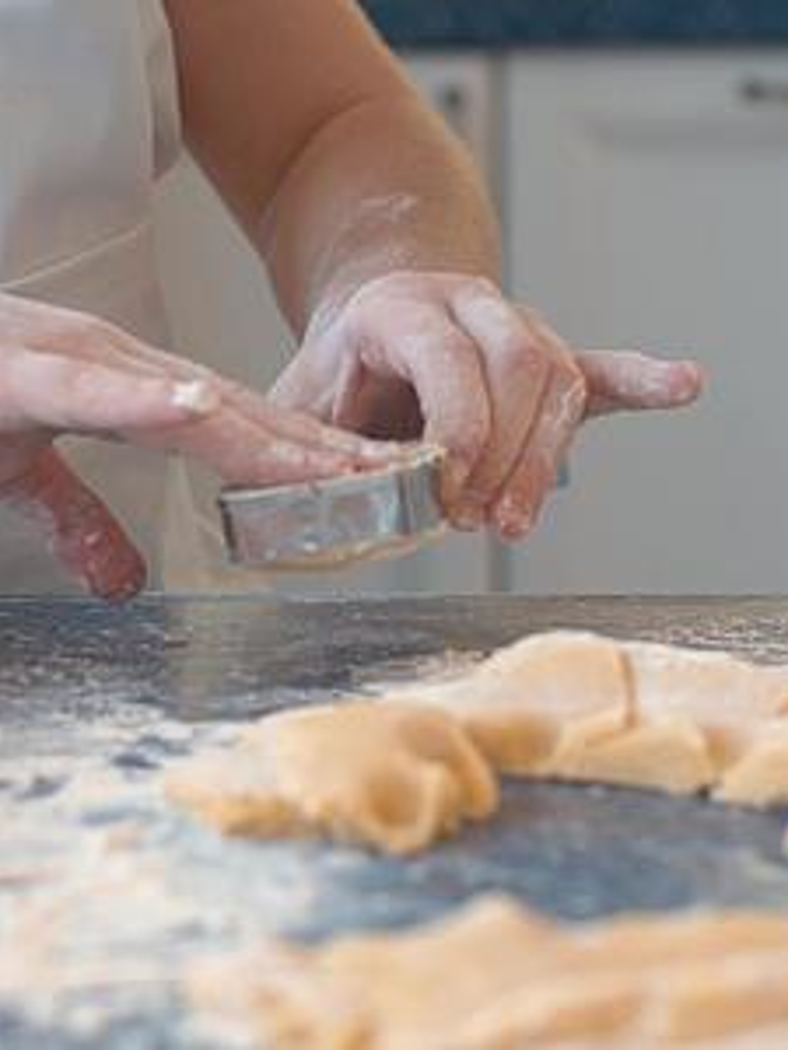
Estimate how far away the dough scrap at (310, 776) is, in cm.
74.4
